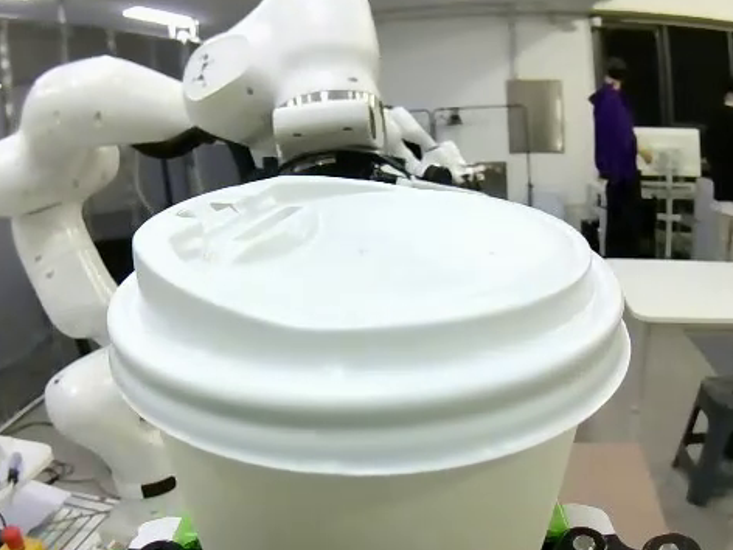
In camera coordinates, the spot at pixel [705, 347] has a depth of 324.8 cm.
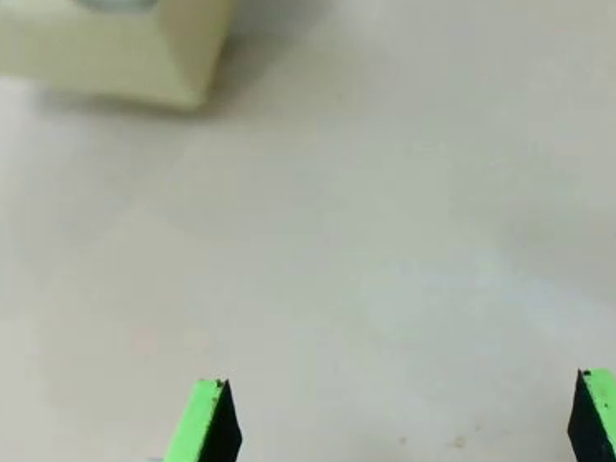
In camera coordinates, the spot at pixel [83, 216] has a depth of 37.3 cm.
